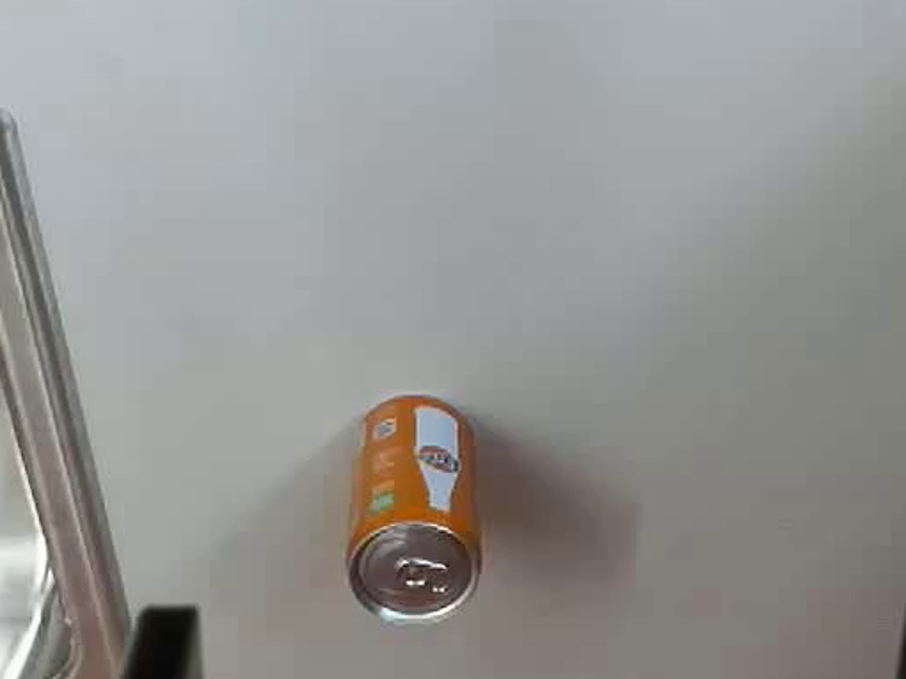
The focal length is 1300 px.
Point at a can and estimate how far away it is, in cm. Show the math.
Pixel: (416, 550)
Edges: (350, 508), (475, 508)
Size in pixels = 475 - 350 = 125 px
Actual size: about 5.2 cm
Depth = focal length * actual size / size in pixels = 1300 * 5.2 / 125 = 54.1 cm
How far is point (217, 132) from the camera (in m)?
0.54
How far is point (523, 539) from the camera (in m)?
0.64
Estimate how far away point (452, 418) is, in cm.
59.9
